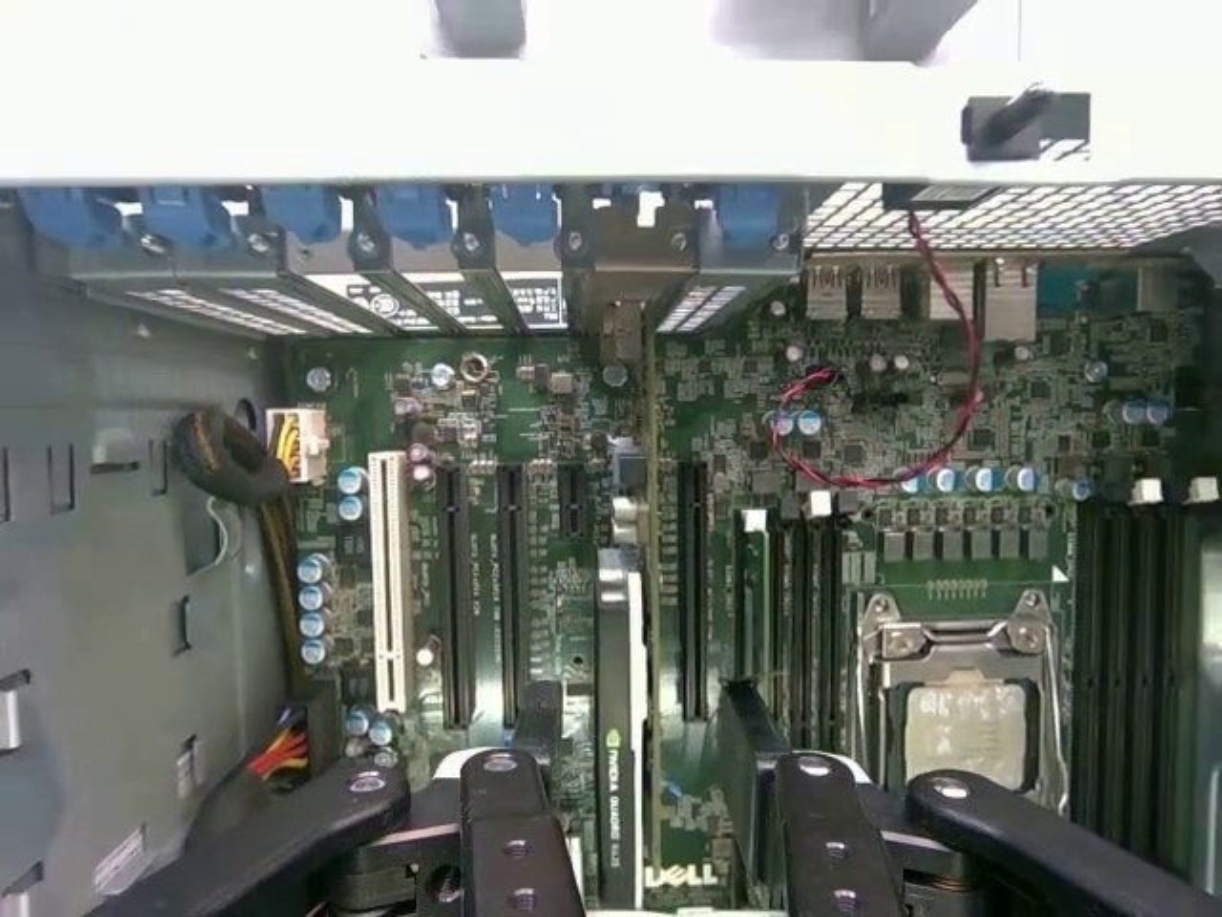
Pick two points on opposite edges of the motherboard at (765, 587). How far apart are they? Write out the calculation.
Physical size: about 27.3 cm
Opposite edges: (300, 613), (1076, 570)
Size in the image = sqrt((1076 - 300)^2 + (613 - 570)^2) = 777 px
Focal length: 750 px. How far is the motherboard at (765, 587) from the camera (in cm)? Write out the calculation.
Distance from the camera = focal length * physical size / size in the image = 750 * 27.3 / 777 = 26.4 cm
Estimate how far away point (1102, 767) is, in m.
0.271
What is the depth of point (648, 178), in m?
0.108
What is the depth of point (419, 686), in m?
0.258
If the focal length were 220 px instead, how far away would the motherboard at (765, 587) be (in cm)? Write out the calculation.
Distance from the camera = focal length * physical size / size in the image = 220 * 27.3 / 777 = 7.7 cm
